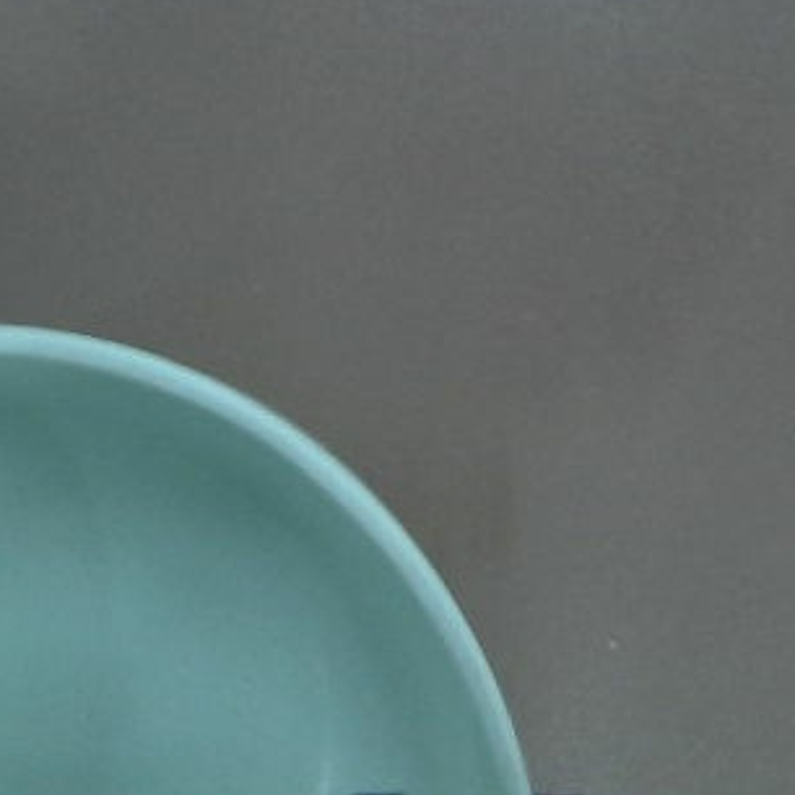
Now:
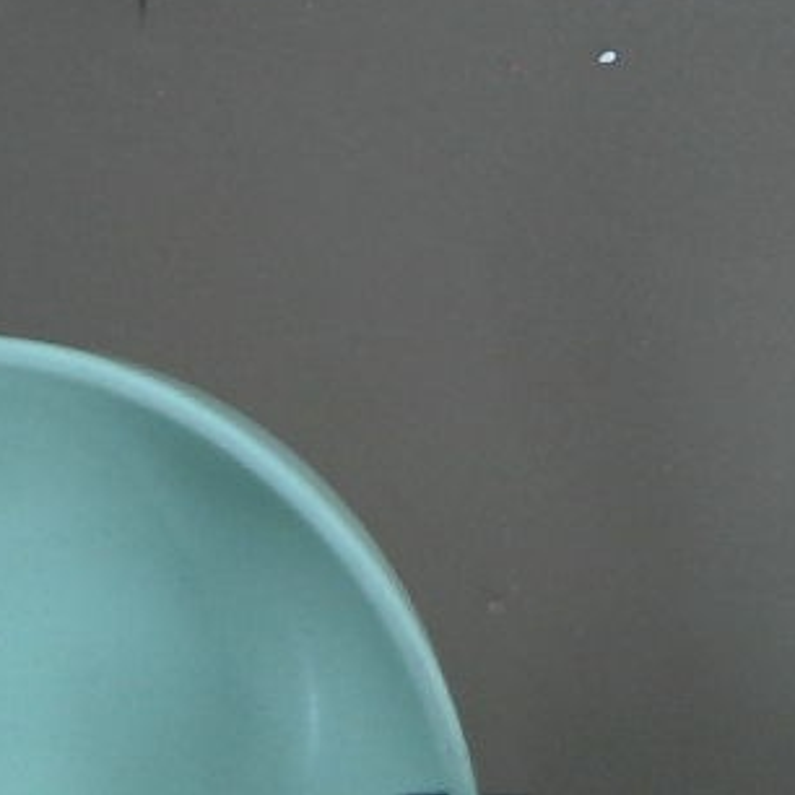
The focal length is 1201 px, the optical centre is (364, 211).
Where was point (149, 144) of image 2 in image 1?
out of view
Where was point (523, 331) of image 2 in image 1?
[106, 252]
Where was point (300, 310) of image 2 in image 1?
out of view
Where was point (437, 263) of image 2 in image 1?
[6, 150]
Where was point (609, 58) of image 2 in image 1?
out of view
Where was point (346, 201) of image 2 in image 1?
out of view
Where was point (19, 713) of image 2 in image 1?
out of view
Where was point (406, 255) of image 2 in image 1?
out of view
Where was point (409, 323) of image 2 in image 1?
out of view
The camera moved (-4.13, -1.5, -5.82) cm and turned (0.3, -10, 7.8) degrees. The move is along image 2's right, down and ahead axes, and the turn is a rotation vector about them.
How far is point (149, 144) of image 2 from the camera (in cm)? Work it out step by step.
Match in image 1: out of view, so can't triangulate
Depth ~ 28.0 cm
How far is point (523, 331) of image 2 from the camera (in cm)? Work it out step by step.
Match in image 1: (106, 252)
Lens distortion: small
With the camera's turn undone = (106, 252) rotated by (-0.3, 10, -7.8) degrees = (327, 277)
Shift in x = 327 - 523 = -196 px
Pixels from centre = 327 - 364 = -37 px
Depth = (focal length * move right - pixels from centre * move ahead) / shift = (1201 * (-4.13) - (-37) * (-5.82)) / (-196) = (-4960.13 - 215.34) / (-196) = -5175.47 / (-196) = 26.4 cm
